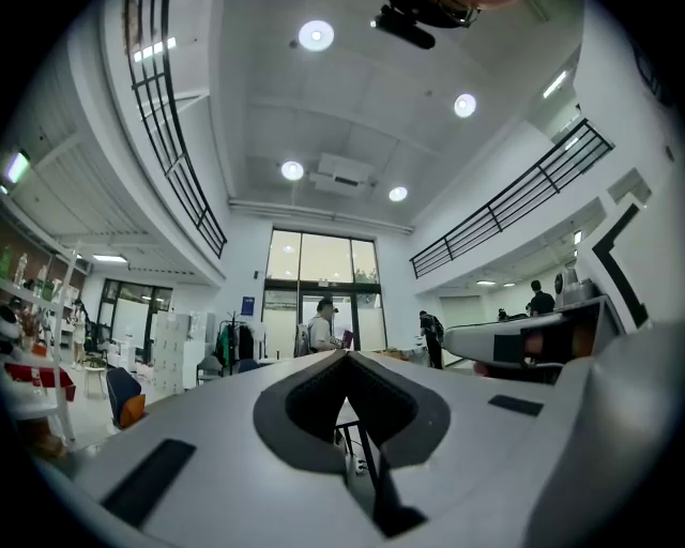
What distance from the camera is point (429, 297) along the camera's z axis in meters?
5.291

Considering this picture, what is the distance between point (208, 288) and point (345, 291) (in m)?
3.704

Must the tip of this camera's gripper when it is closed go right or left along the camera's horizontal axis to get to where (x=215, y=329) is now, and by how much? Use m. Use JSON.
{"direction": "left", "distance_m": 2.971}

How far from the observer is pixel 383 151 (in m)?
3.765

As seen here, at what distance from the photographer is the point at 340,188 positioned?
4461 mm

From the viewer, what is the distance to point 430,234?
16.182 feet

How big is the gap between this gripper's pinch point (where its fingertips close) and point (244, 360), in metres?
3.303

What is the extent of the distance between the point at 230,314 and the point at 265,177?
13.121 ft

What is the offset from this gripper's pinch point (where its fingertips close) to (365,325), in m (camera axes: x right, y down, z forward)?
(0.591, 1.568, 4.496)

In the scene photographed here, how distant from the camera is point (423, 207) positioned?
547.9 cm

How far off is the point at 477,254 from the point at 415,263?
2.352 meters

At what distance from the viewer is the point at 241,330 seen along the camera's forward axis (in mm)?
3064

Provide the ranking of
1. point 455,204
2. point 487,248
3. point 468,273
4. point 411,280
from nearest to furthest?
1. point 487,248
2. point 468,273
3. point 455,204
4. point 411,280

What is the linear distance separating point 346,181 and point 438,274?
366.9 cm

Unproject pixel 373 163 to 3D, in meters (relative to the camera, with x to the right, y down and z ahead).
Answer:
(0.796, -3.113, 4.097)

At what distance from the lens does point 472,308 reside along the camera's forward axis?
5.507 metres

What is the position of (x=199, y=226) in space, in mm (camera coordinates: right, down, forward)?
(-2883, -891, 2489)

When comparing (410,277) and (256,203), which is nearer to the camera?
(256,203)

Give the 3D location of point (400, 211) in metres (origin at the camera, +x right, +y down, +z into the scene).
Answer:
(2.107, -2.277, 5.735)

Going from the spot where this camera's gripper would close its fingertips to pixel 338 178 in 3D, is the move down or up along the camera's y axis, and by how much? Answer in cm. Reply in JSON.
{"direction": "up", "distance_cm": 238.8}

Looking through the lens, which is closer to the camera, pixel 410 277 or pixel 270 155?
pixel 270 155

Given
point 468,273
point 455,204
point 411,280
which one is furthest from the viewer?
point 411,280

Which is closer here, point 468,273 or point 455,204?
point 468,273

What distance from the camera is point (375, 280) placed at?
17.347 ft

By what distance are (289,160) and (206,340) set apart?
16.370 feet

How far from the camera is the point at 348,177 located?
382.8 centimetres

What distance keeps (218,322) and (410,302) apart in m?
5.415
